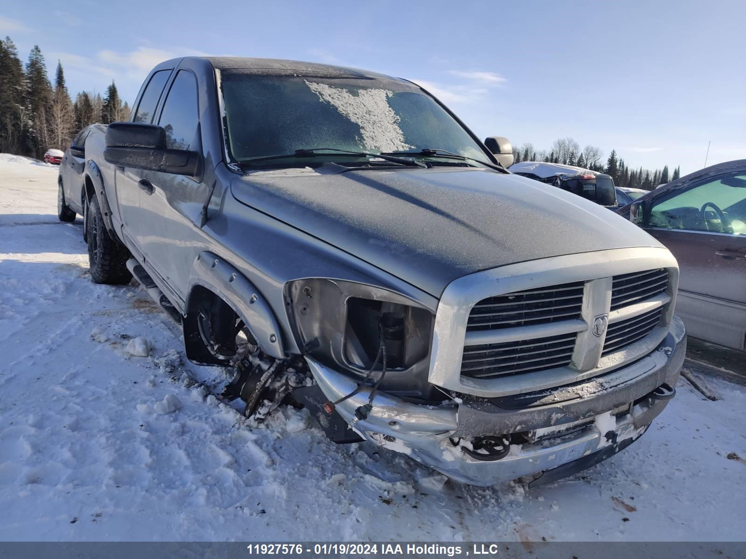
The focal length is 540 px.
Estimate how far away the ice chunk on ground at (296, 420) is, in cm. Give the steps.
Edge pixels: (292, 409), (292, 433)
Real size ≈ 12.2 cm
Apparent size = 433 - 409 = 24 px
Depth = focal length · real size / apparent size = 540 · 12.2 / 24 = 274.5 cm
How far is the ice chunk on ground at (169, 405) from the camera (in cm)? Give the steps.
Edge pixels: (157, 413), (177, 397)
Real size ≈ 13.8 cm
Apparent size = √((177 - 157)² + (413 - 397)²) = 26 px
Depth = focal length · real size / apparent size = 540 · 13.8 / 26 = 286.6 cm
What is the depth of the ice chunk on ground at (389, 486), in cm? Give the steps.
Edge pixels: (363, 480), (415, 490)
Real size ≈ 23.4 cm
Apparent size = √((415 - 363)² + (490 - 480)²) = 53 px
Depth = focal length · real size / apparent size = 540 · 23.4 / 53 = 238.4 cm
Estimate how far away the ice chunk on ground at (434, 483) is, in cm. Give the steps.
Edge pixels: (418, 479), (447, 479)
Real size ≈ 13.3 cm
Apparent size = 447 - 418 = 29 px
Depth = focal length · real size / apparent size = 540 · 13.3 / 29 = 247.7 cm
